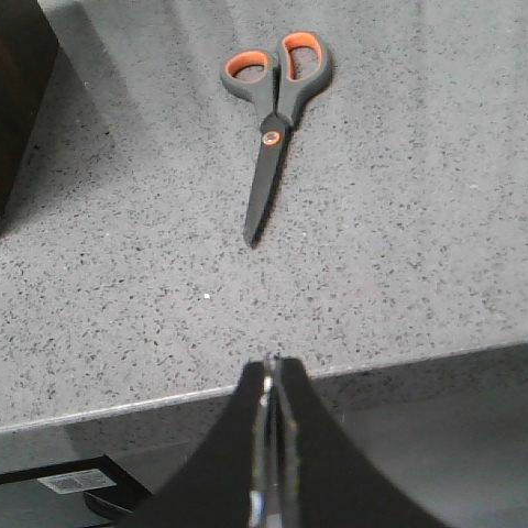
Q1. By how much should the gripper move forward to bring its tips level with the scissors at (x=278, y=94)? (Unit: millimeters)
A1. 276 mm

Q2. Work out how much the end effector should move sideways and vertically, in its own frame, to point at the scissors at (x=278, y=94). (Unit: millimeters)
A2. right 8 mm, up 44 mm

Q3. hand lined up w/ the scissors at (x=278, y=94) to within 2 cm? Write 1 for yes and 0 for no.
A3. 0

